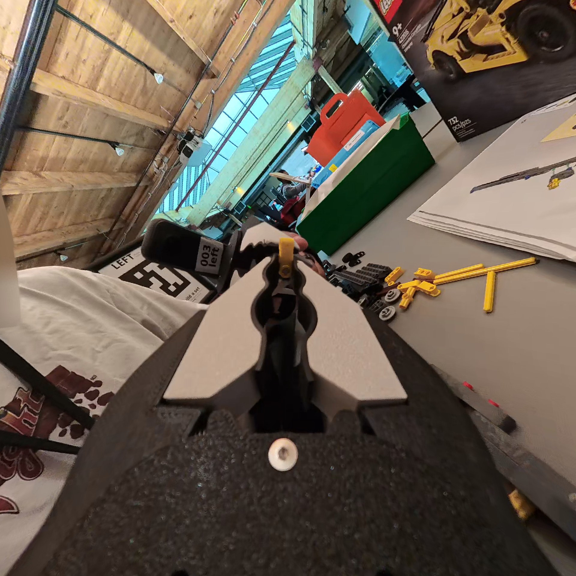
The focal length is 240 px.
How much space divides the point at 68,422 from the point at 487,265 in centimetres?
43.1

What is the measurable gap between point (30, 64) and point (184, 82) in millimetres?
2640

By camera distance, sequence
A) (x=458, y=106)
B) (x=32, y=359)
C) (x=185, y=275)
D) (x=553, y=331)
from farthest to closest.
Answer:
(x=185, y=275) > (x=458, y=106) > (x=32, y=359) > (x=553, y=331)

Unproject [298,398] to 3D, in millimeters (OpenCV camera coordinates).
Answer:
(12, 123, 268)

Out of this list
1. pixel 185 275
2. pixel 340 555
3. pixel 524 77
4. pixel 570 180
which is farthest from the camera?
pixel 185 275

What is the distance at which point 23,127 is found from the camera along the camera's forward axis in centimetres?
260.6

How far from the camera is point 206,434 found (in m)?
0.058

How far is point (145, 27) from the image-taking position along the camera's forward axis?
293.1cm

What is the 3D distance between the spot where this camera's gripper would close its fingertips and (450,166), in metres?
0.398

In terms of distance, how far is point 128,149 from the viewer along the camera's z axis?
4.130m

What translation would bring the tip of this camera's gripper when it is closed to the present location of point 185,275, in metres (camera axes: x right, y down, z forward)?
(-0.357, -0.028, 0.694)

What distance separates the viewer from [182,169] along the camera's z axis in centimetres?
481.1

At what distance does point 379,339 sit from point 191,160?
17.741 feet

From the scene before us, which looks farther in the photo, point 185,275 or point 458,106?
point 185,275

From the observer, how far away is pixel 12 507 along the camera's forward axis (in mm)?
198

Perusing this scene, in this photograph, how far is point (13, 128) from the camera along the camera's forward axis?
2166 millimetres

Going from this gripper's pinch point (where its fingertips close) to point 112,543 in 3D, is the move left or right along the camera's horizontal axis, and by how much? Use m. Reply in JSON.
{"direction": "left", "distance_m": 0.028}

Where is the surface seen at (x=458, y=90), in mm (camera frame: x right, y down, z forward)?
(252, -291, 357)

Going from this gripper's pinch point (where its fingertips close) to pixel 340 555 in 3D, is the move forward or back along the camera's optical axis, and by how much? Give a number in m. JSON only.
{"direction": "back", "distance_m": 0.114}

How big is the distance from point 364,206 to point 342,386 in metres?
0.485

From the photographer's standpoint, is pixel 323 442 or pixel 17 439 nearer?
pixel 323 442

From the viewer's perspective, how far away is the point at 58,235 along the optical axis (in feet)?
13.040

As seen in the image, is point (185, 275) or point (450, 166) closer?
point (450, 166)

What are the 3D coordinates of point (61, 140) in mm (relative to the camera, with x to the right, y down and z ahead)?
(-2897, -1882, 3085)

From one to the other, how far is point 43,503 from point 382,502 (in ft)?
1.044

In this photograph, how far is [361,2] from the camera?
15.743ft

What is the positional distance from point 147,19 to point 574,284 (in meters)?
4.600
